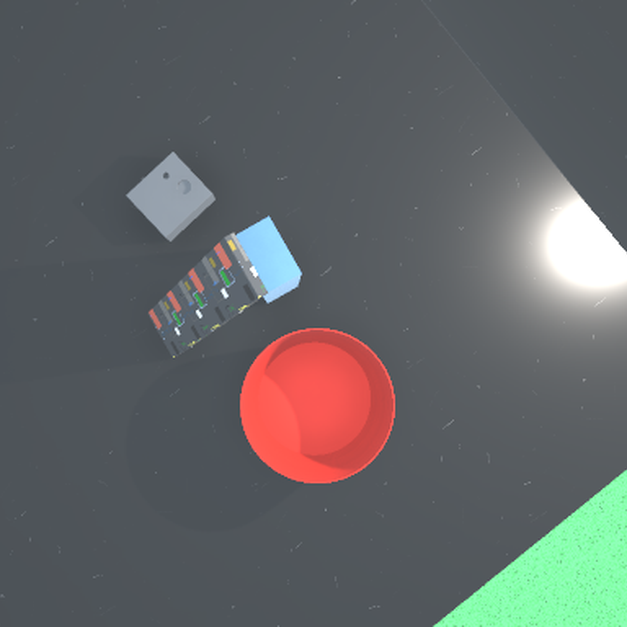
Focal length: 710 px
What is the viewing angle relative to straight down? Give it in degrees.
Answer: 3
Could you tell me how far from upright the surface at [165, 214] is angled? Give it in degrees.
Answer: 90
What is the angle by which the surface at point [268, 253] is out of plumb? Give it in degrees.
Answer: 90
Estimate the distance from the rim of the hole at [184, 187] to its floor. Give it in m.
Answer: 0.004
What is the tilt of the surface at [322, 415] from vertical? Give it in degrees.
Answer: 90
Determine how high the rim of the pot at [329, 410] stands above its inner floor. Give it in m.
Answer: 0.070
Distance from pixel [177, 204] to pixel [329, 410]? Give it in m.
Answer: 0.278
